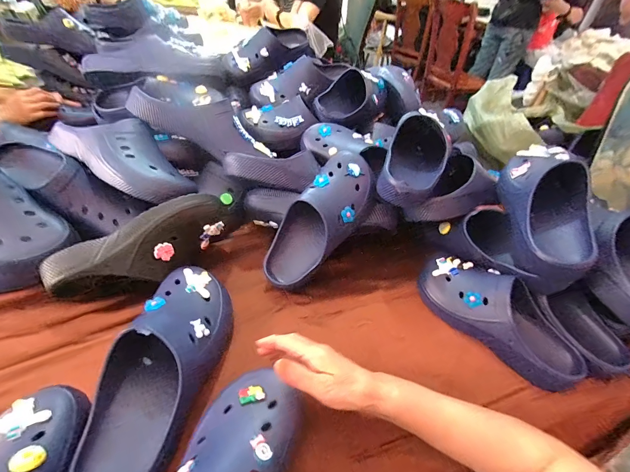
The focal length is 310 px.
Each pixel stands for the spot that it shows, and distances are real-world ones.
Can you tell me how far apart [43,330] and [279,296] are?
34.9 cm

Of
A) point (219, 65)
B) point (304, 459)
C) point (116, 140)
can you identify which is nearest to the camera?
point (304, 459)

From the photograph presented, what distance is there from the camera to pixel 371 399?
1.039 feet

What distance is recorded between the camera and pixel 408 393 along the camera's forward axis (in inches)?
13.01

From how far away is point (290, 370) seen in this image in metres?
0.32

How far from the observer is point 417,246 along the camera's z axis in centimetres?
60.7

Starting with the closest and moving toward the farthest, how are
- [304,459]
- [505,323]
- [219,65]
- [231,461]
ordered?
[231,461]
[304,459]
[505,323]
[219,65]

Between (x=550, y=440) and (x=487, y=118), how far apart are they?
1.06m

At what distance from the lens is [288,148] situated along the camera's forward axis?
713mm

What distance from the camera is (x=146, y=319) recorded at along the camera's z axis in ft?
1.24

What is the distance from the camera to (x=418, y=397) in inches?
13.00

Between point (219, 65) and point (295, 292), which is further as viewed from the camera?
point (219, 65)

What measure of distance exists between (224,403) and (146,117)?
0.54 m

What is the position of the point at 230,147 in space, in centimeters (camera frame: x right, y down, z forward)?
(-17.0, -17.8, 61.9)

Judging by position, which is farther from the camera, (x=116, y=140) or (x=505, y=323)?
(x=116, y=140)

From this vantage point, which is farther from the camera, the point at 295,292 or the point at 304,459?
the point at 295,292

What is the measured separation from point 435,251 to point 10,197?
69.8 cm

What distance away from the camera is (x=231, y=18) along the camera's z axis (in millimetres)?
2233

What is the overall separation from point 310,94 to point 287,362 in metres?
0.68

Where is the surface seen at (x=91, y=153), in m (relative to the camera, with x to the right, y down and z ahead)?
(-0.364, -0.134, 0.500)

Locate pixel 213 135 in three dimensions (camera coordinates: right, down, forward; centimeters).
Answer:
(-20.2, -20.0, 60.9)

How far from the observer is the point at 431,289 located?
53.2 centimetres

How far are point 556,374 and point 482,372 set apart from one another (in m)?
0.09
